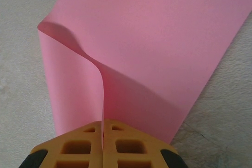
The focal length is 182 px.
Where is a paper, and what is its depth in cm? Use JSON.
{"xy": [150, 41], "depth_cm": 8.8}
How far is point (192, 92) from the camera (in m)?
0.080
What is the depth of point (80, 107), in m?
0.101
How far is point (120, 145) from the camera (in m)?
0.072
